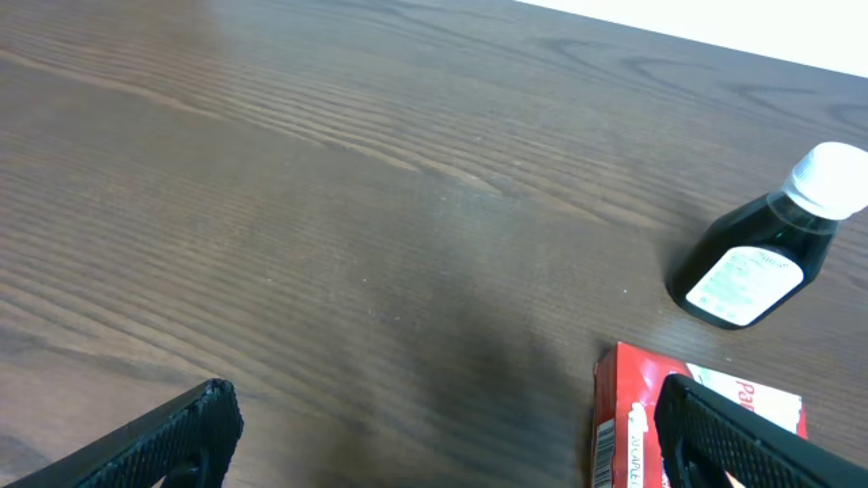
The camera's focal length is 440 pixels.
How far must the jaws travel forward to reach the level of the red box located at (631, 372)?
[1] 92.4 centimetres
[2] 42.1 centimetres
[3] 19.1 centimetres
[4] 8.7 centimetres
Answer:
4
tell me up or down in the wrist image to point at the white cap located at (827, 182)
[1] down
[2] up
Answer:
2
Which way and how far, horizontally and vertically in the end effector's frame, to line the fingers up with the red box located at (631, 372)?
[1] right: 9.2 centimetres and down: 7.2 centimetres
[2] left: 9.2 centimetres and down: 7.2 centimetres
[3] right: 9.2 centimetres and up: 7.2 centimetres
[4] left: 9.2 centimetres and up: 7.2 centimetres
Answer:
1
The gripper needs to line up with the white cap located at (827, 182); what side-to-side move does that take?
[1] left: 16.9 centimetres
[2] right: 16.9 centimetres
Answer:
2
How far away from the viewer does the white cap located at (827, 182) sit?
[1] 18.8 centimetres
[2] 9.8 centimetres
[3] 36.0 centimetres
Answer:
1
